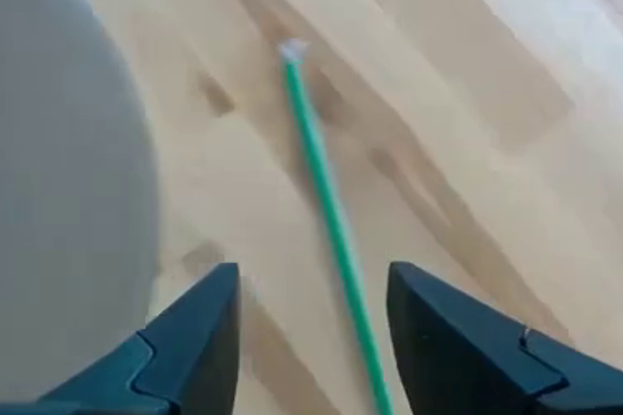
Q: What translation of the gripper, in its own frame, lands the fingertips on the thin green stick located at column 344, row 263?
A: Right: 0.8 in, down: 2.1 in and forward: 4.7 in
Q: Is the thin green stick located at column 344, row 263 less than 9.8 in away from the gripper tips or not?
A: Yep
